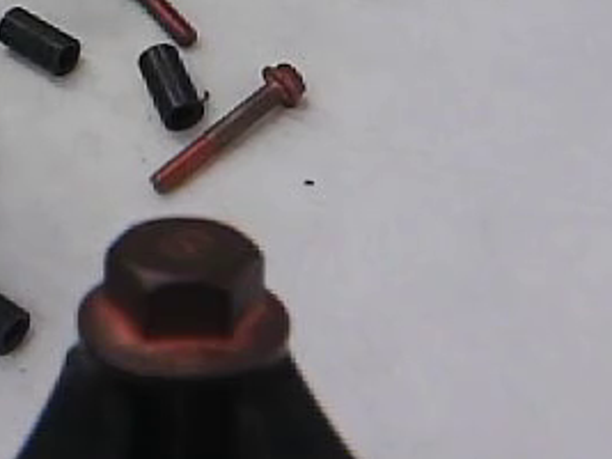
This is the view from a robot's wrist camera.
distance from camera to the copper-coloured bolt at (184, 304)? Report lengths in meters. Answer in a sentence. The range from the camera to the copper-coloured bolt at (184, 304) is 0.10m.
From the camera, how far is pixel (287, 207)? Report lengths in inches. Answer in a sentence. The range from the camera to pixel (287, 207) is 17in.
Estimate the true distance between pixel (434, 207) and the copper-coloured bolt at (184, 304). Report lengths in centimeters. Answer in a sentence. As the crow flies, pixel (434, 207) to the copper-coloured bolt at (184, 304) is 34cm.
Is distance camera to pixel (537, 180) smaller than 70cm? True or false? true
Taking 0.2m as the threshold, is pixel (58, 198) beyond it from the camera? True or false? true
